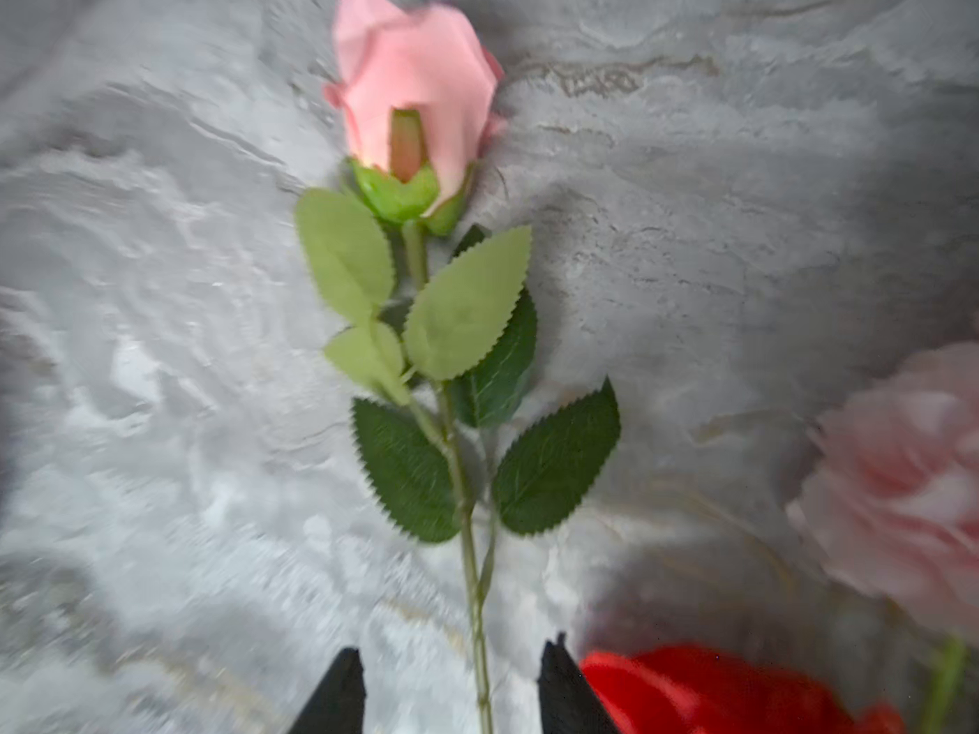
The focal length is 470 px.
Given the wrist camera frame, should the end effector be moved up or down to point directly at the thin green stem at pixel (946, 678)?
Move down in the image.

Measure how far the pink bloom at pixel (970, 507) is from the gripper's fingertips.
roughly 11.0 cm

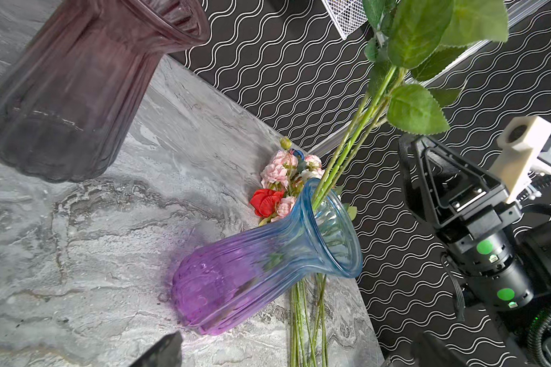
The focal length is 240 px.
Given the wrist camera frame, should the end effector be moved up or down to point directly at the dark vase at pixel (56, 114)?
Move up in the image.

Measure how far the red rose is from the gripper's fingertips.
roughly 41.8 cm

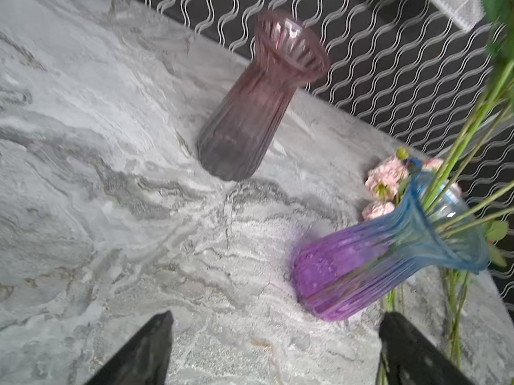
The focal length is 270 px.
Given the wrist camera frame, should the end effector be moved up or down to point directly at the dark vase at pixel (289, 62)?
Move up in the image.

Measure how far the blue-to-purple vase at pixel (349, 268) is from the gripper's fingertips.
roughly 24.0 cm

